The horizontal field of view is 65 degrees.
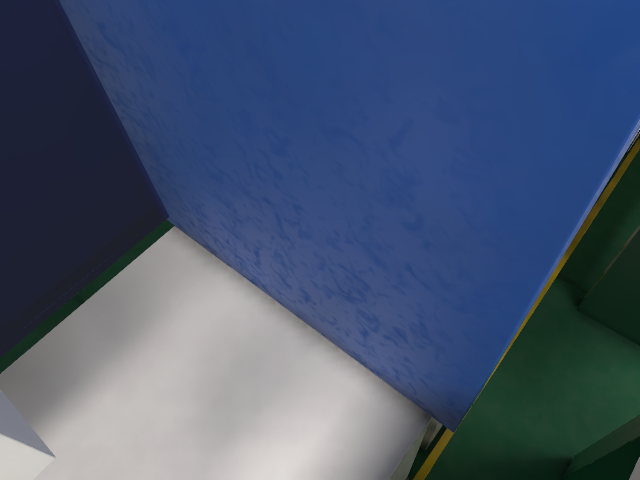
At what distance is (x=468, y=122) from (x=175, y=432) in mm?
705

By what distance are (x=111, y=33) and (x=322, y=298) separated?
1.505ft

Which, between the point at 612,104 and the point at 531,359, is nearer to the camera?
the point at 612,104

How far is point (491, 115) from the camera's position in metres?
0.32

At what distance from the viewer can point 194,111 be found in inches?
24.25

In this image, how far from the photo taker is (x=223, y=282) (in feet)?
3.20

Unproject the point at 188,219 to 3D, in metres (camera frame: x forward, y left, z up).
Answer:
(0.962, 0.253, 0.039)

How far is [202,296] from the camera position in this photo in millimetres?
961

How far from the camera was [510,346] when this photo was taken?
4.399ft

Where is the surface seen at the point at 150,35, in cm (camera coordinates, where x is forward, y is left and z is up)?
(55.8, 18.9, 22.8)

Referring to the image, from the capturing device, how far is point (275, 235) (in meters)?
0.72

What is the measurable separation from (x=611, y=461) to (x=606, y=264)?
28.76 inches

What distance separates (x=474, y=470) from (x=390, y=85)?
3.857ft

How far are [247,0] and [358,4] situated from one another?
4.64 inches

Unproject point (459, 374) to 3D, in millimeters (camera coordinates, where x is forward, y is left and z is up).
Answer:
(625, -174, -168)

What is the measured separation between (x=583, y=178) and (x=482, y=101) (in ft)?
0.26

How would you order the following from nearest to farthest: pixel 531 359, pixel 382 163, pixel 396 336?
pixel 382 163, pixel 396 336, pixel 531 359

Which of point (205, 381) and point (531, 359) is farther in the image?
point (531, 359)

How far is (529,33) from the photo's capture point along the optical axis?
0.887 feet

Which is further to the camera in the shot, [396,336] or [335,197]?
[396,336]

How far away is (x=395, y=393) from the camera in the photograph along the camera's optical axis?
0.83m

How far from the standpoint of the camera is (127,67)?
660mm

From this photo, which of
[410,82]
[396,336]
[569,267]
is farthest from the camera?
[569,267]
